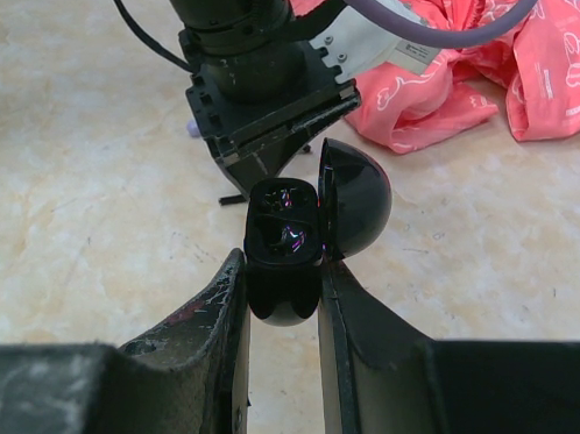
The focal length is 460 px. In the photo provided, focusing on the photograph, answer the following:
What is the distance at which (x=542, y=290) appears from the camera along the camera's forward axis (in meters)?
0.328

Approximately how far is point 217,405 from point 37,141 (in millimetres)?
376

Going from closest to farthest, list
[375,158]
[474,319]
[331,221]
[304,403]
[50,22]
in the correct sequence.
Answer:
[331,221] < [304,403] < [474,319] < [375,158] < [50,22]

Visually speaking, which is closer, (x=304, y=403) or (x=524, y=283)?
(x=304, y=403)

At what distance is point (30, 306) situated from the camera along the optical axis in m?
0.293

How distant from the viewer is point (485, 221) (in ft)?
1.198

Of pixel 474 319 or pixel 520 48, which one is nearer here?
pixel 474 319

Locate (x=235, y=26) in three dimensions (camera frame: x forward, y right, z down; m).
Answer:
(0.218, -0.026, -0.093)

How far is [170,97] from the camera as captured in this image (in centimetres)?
43.4

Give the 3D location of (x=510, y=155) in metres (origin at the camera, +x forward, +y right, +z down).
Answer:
(0.418, 0.207, -0.058)

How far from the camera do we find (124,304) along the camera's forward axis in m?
0.299

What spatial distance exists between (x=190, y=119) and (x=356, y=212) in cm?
32.6

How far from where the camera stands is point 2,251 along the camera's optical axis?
1.038 ft

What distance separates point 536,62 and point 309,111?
26.8cm

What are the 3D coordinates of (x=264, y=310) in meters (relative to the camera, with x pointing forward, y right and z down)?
(0.126, -0.007, 0.025)

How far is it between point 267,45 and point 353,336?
189mm

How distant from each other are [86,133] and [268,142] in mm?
201

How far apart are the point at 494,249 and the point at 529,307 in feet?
0.166

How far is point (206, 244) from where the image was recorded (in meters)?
0.332

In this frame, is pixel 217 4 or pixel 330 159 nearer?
pixel 330 159

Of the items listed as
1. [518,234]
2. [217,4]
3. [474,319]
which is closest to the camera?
[217,4]

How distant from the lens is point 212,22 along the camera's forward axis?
21.7 cm

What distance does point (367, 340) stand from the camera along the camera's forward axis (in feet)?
0.259
